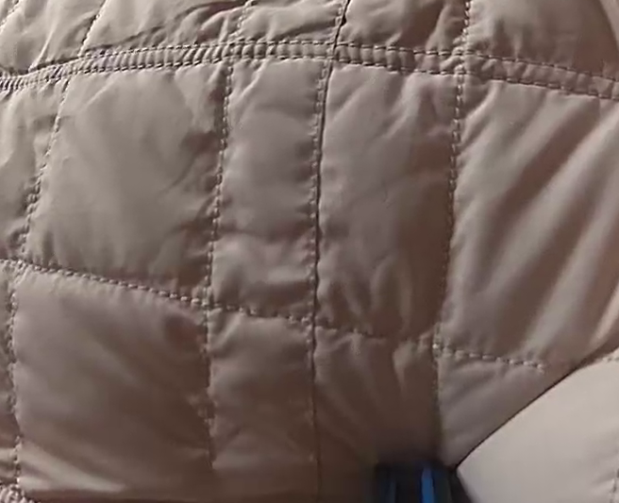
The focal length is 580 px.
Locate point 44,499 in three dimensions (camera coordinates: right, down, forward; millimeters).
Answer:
(-73, 61, 131)

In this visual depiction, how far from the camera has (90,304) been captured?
0.12 metres

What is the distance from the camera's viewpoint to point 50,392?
12.9 cm

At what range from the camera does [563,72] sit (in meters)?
0.10

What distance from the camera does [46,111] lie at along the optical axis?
0.14 m

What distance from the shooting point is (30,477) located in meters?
0.13

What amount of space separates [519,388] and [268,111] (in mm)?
72

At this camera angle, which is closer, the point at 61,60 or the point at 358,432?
the point at 358,432

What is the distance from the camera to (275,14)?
0.12m

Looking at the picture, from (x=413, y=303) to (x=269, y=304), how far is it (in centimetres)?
2.8

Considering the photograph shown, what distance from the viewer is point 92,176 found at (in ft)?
0.42

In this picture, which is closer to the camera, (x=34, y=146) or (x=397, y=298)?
(x=397, y=298)

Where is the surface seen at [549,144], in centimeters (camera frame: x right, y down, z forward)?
(4.3, -2.1, 9.9)

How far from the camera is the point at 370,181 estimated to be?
0.11 m

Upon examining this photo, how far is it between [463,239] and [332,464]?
5.4cm

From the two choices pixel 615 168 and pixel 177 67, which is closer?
pixel 615 168

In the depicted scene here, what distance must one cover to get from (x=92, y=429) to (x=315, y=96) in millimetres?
89

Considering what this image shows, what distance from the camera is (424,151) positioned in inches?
4.12

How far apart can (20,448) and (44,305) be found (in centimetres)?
4.1

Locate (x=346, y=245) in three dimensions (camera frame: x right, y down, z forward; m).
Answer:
(0.007, -0.001, 0.108)

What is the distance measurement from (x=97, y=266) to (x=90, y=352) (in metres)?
0.02
